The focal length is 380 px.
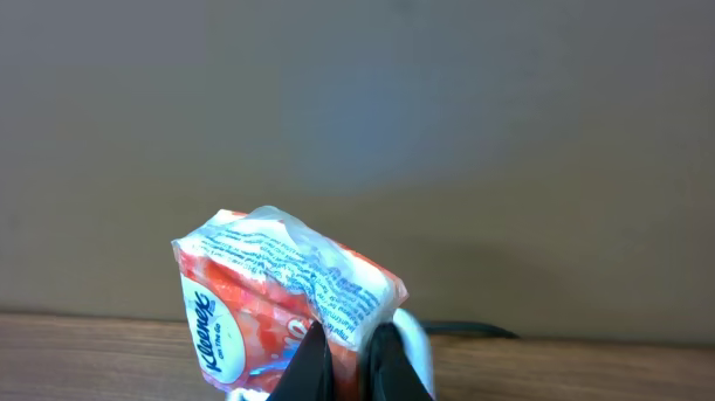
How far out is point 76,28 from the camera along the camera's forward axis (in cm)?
18.0

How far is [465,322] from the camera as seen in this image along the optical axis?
246 mm

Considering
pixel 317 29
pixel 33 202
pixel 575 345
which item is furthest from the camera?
pixel 33 202

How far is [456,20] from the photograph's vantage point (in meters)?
0.142

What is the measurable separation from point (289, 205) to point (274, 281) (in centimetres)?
12.1

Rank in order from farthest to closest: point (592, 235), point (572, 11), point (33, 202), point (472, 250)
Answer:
point (33, 202), point (472, 250), point (592, 235), point (572, 11)

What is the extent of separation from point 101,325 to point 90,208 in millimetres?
147

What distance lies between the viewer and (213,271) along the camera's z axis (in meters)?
0.108

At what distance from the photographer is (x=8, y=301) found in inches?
15.21

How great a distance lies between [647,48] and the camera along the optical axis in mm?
133

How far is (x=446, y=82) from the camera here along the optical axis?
0.513 feet

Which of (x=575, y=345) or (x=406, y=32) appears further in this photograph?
(x=575, y=345)

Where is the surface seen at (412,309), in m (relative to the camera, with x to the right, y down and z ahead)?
(0.036, 0.071, 0.249)

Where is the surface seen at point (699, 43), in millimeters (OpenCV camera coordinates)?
(116, -53, 130)

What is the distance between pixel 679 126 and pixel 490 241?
3.58 inches

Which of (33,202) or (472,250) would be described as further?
(33,202)

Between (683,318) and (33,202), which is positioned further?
(33,202)

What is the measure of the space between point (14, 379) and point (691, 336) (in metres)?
0.489

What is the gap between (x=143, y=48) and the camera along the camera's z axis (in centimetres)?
17.9

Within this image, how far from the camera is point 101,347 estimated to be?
1.055ft

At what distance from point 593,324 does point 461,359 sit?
8.0cm

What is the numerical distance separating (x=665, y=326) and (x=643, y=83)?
5.71 inches

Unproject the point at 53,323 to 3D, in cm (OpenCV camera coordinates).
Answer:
(-29.6, 12.0, 36.2)
